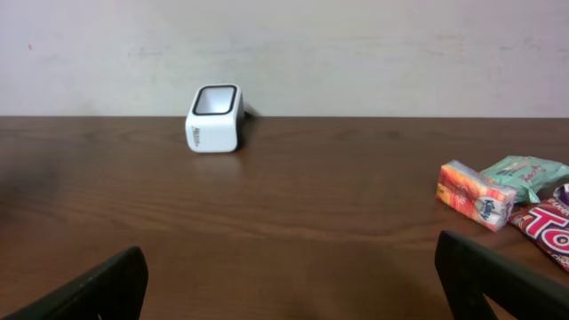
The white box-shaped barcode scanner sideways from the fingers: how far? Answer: left 11.0 cm
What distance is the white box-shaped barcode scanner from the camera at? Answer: 47.2 cm
